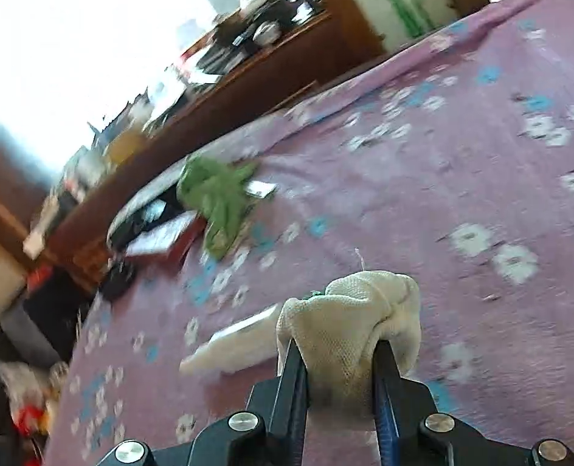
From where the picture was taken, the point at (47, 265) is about 117.2 cm away.
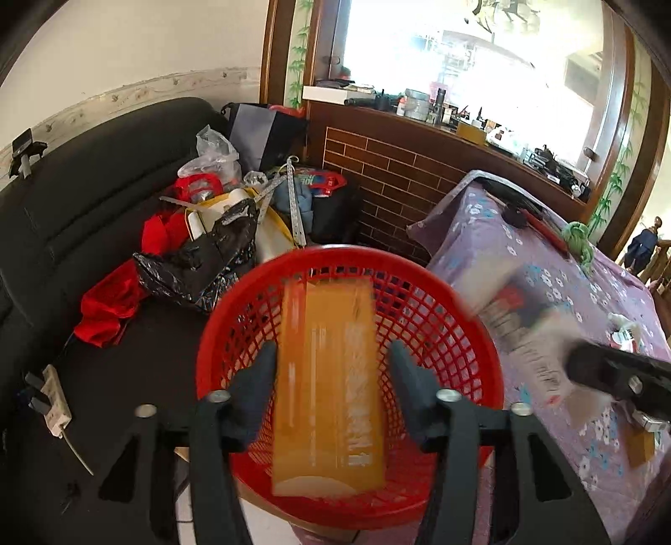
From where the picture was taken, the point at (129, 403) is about 37.6 cm away.
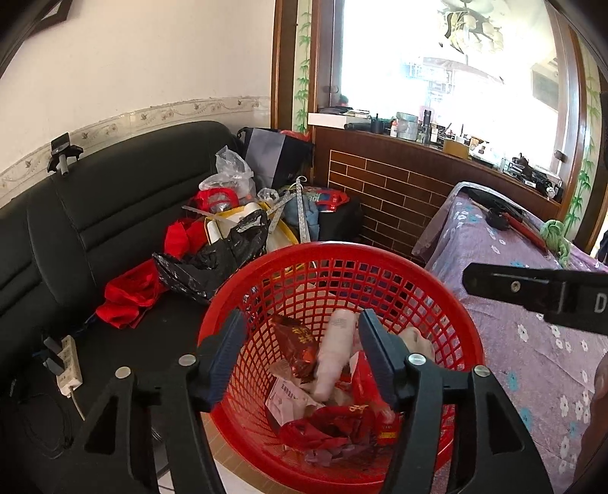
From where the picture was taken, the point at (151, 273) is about 64.1 cm away.
